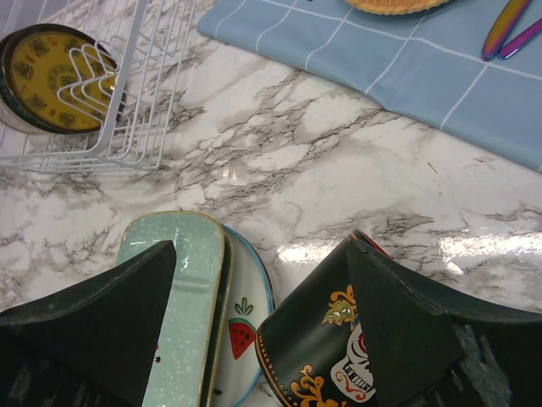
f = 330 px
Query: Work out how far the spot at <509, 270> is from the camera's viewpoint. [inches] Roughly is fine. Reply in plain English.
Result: The estimated depth of the spot at <509, 270> from the camera is 10 in.
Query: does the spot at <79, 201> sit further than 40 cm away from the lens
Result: yes
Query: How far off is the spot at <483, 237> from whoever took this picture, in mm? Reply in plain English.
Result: Measured from the camera, the spot at <483, 237> is 270 mm away.
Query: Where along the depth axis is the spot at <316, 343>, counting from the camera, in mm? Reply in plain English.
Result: The spot at <316, 343> is at a depth of 207 mm.
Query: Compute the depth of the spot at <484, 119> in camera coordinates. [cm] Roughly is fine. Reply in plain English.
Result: From where the picture was taken, the spot at <484, 119> is about 29 cm away.
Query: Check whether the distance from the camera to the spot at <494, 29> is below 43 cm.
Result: yes
